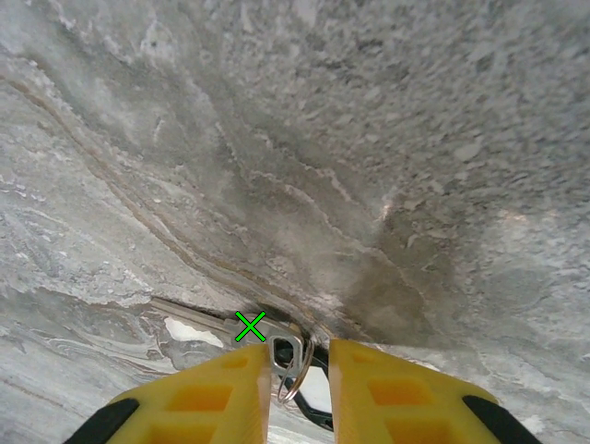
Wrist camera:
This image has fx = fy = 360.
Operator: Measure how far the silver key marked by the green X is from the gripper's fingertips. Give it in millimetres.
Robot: 18
